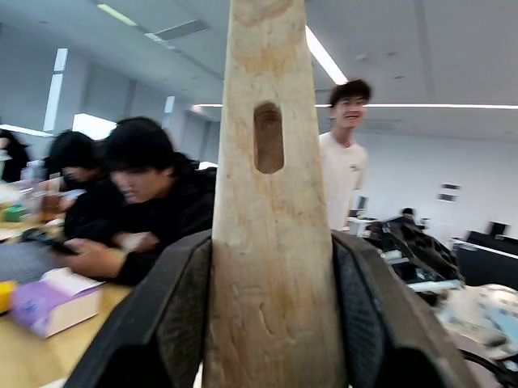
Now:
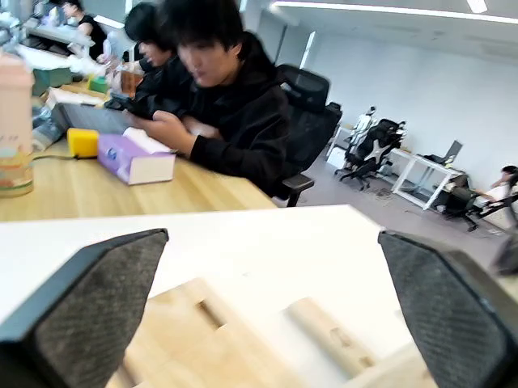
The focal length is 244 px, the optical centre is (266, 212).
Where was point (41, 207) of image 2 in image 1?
out of view
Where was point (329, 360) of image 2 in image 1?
out of view
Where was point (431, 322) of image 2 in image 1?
on the gripper
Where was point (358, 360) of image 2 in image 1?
out of view
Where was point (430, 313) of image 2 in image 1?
on the gripper
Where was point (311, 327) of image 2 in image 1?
out of view
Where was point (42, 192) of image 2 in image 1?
out of view
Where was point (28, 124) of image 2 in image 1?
out of view
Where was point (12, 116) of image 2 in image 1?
out of view
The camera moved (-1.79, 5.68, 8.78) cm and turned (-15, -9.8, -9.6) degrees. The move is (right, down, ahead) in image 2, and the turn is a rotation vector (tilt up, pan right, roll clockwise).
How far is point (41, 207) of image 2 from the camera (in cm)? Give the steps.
Match in image 1: out of view, so can't triangulate
Depth by eye ≈ 36.2 cm
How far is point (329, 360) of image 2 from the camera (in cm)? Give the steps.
Match in image 1: out of view, so can't triangulate
Depth by eye ≈ 28.5 cm
